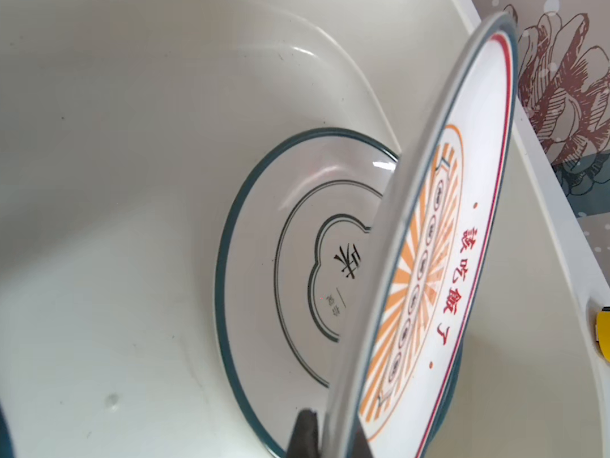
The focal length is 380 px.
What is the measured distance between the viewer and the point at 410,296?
0.15 meters

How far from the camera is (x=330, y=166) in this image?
0.788 ft

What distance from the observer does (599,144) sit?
0.48 meters

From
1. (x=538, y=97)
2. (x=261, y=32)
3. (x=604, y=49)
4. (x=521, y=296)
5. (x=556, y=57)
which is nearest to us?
(x=261, y=32)

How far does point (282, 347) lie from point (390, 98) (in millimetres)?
171

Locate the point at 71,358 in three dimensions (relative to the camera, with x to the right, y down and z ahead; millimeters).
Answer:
(-89, 46, 155)

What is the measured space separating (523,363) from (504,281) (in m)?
0.05

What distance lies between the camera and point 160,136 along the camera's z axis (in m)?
0.19

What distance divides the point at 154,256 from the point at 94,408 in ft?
0.19

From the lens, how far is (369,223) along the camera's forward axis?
25.2 cm

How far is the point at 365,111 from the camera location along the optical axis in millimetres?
269

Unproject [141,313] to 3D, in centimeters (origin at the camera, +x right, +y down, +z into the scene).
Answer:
(-7.0, 3.3, 17.2)

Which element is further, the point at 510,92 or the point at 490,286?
the point at 490,286

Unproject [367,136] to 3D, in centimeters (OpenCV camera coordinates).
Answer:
(4.5, -6.1, 26.5)

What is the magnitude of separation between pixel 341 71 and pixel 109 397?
220 mm

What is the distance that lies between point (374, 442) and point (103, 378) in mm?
108

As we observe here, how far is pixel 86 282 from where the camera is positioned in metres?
0.16

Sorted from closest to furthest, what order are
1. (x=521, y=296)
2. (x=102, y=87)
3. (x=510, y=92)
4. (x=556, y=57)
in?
(x=510, y=92), (x=102, y=87), (x=521, y=296), (x=556, y=57)

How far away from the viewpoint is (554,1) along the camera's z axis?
17.04 inches

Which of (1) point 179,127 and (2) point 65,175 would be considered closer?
(2) point 65,175

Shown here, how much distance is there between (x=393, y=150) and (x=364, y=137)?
0.03 metres

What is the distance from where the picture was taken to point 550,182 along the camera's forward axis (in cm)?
45.9

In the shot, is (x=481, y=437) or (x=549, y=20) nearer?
(x=481, y=437)
